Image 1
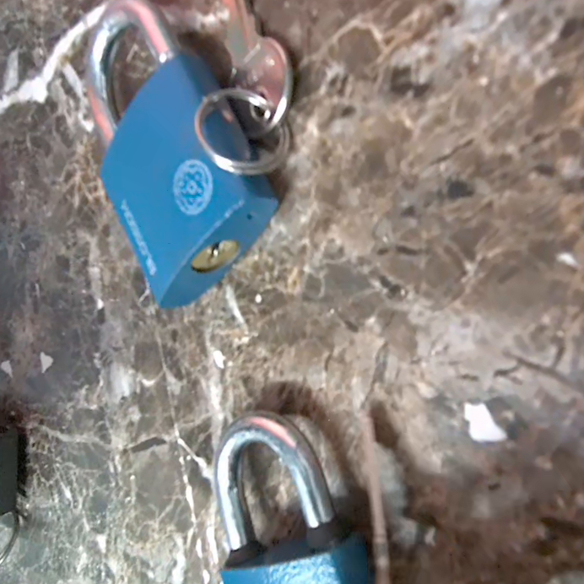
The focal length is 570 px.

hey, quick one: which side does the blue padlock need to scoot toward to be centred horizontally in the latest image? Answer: right
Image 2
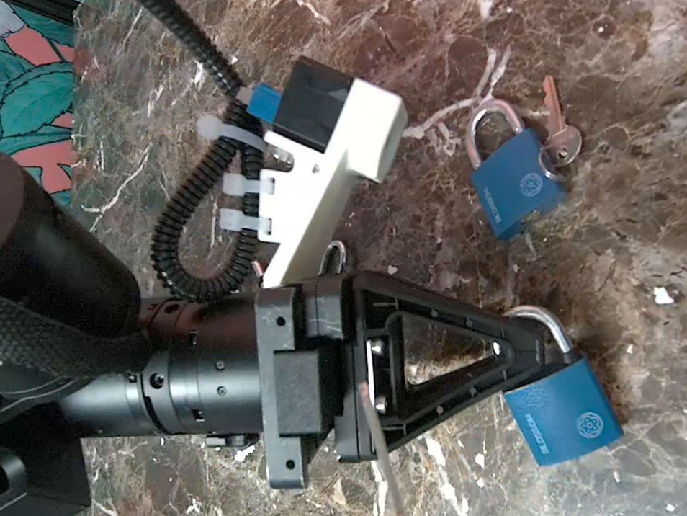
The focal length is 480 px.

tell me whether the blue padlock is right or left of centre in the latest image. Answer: right
